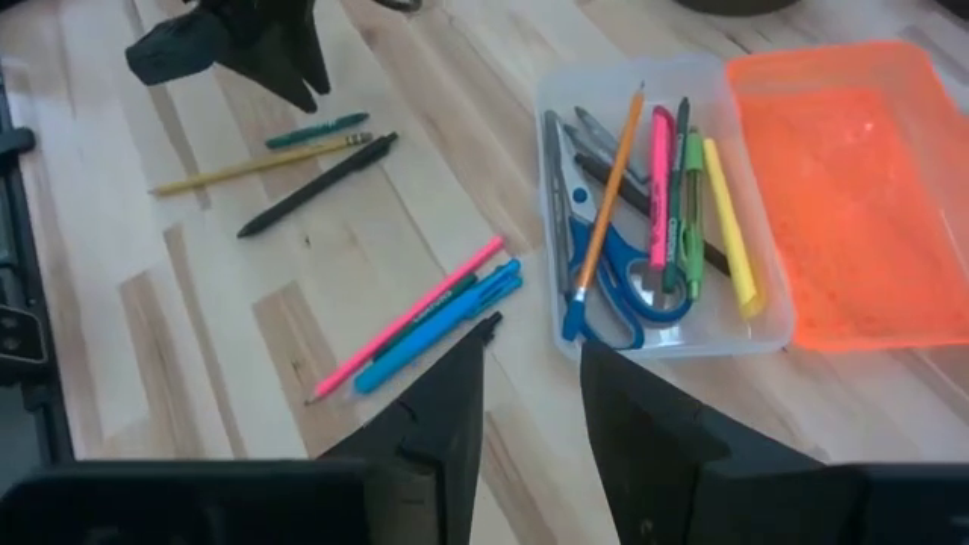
For alignment with the blue pen near x=439, y=326, the direction of travel is left.
For the fingers to line up with the pink pencil near x=400, y=323, the hand should shift 0.068 metres to the left.
The approach-axis offset between the TCP and the blue pen near x=439, y=326 is 0.192 metres.
Only counting the approach direction, the pink pencil near x=400, y=323 is forward of the fingertip plane by 0.200 metres.
